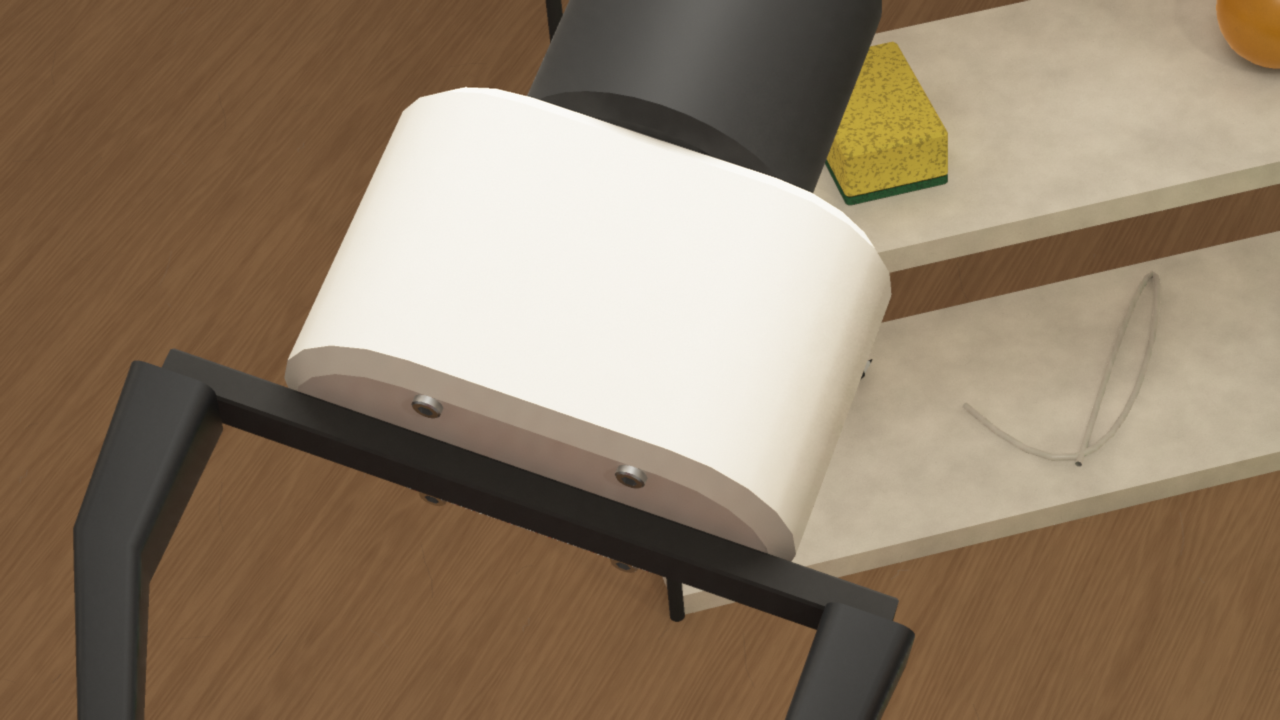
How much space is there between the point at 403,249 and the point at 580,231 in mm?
28

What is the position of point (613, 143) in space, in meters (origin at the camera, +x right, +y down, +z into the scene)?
(-0.004, -0.035, 0.496)

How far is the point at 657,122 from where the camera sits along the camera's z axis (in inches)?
19.60

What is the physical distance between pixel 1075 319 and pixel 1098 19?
245mm

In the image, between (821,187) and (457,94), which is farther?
(821,187)

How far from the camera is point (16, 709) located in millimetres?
1928

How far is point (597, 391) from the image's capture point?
47.7 centimetres

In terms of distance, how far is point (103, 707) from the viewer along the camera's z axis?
0.468 metres

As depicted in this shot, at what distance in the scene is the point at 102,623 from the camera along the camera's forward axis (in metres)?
0.474

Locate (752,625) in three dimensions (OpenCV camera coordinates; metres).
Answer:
(0.071, 0.168, 1.936)

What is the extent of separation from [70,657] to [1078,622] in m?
0.639

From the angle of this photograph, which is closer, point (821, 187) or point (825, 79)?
point (825, 79)

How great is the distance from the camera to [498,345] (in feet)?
1.574

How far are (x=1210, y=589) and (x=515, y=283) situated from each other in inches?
59.17

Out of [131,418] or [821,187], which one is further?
[821,187]

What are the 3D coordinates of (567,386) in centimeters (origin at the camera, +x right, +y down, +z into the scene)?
(-1.1, 0.4, 47.7)

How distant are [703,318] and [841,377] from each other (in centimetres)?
2.7

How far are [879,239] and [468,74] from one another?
669mm

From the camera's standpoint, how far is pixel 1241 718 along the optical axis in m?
1.850

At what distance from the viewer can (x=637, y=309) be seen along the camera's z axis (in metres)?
0.483

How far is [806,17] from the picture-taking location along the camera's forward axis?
51.2cm
